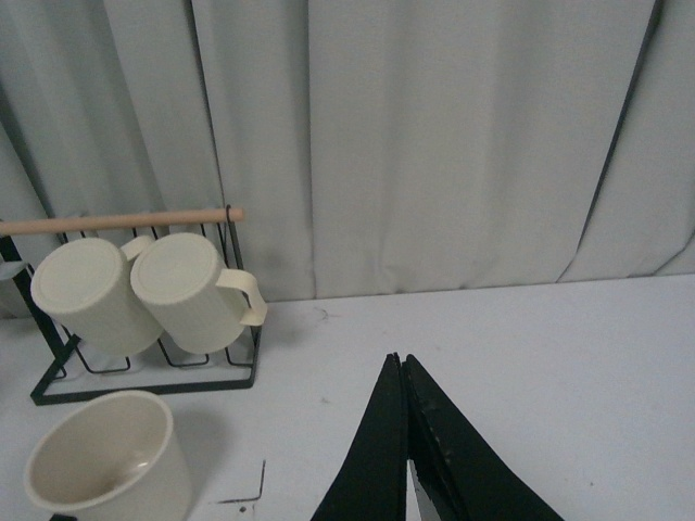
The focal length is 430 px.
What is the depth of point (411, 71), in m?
0.405
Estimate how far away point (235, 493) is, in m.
0.357
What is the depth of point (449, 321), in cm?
54.4
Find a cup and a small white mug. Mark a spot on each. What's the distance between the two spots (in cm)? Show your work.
Cup: pixel (110, 464), depth ≈ 35.6 cm
Small white mug: pixel (80, 282), depth ≈ 35.2 cm
Offset in the image plane ≈ 15.3 cm
Depth offset = 35.6 - 35.2 = 0.4 cm
Distance = sqrt(offset in the image plane^2 + depth offset^2) = sqrt(15.3^2 + 0.4^2) = 15.3 cm
